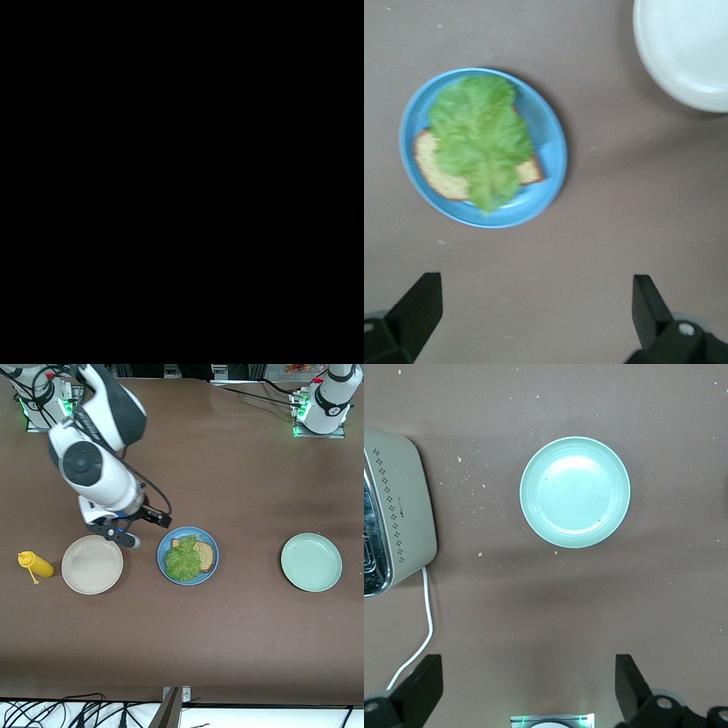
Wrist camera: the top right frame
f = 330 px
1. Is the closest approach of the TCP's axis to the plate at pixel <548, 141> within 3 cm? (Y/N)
N
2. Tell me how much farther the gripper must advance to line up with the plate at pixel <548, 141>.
222 mm
